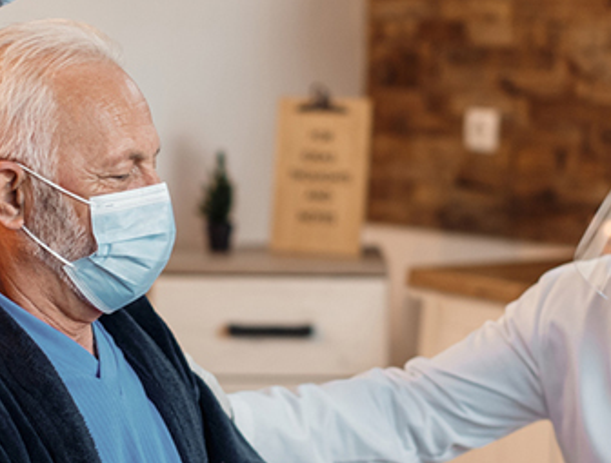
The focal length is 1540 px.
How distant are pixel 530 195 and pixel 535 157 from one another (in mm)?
100

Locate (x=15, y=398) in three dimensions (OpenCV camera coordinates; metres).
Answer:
(-0.28, 0.16, 1.50)

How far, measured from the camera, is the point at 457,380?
2.06 m

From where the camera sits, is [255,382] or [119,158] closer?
[119,158]

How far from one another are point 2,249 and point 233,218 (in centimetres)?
257

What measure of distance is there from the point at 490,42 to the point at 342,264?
804mm

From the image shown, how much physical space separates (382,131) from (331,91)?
0.60 feet

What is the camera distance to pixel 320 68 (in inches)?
170

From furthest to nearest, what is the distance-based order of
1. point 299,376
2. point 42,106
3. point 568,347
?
1. point 299,376
2. point 568,347
3. point 42,106

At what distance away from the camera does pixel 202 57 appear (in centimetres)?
406

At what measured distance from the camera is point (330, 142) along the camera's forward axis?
3859 millimetres

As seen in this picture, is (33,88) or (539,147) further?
(539,147)

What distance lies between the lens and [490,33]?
405 cm

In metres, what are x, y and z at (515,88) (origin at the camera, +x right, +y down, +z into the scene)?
(0.55, -0.37, 4.00)

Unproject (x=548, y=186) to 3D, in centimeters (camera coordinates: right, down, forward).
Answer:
(62, -12, 392)

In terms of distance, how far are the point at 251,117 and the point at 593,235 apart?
238 cm

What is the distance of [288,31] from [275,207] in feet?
1.96

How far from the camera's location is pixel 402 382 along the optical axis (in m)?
2.06

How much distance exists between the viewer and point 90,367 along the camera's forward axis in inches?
63.8

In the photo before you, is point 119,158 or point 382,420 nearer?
point 119,158

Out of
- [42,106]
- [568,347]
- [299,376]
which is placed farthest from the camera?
[299,376]

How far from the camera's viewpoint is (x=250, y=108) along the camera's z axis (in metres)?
4.16

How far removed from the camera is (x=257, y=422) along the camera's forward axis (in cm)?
196
